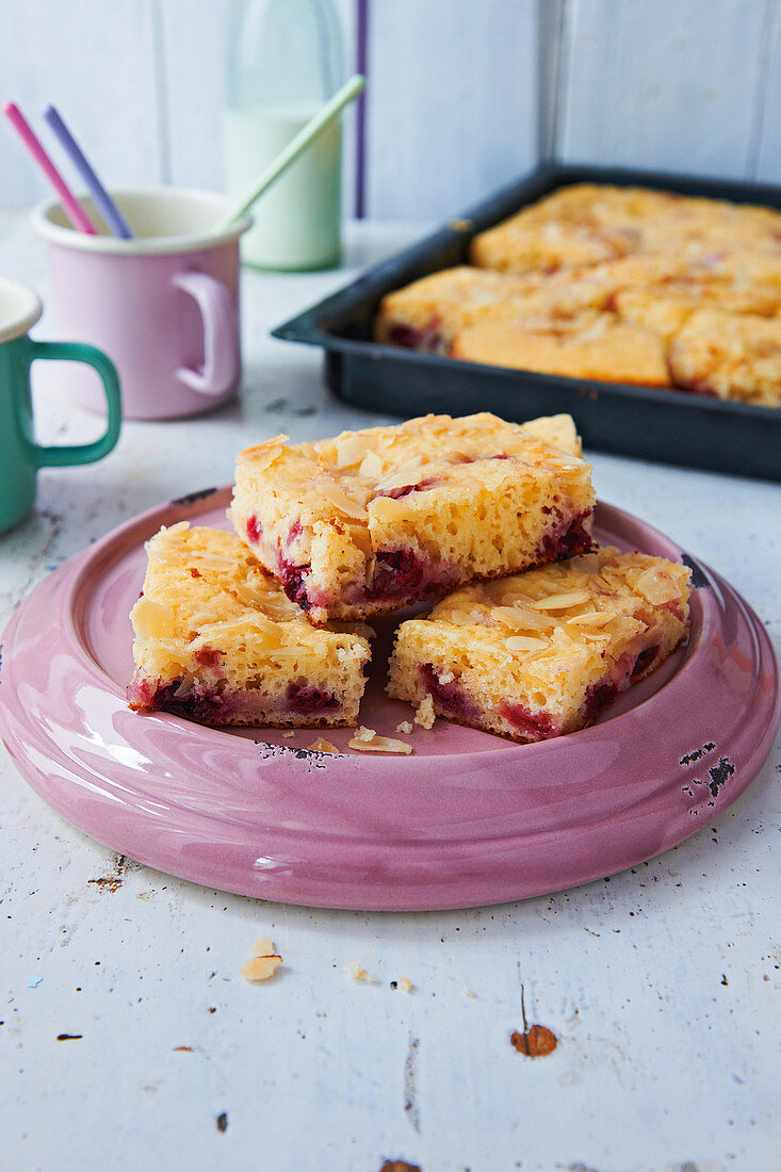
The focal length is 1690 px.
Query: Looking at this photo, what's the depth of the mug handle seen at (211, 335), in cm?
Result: ~65.0cm
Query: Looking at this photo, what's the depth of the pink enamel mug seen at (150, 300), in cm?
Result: ~64.7cm
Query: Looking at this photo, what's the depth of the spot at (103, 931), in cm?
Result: ~44.8cm
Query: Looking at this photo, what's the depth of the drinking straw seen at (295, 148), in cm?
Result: ~67.0cm
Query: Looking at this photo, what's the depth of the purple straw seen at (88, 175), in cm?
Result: ~64.3cm
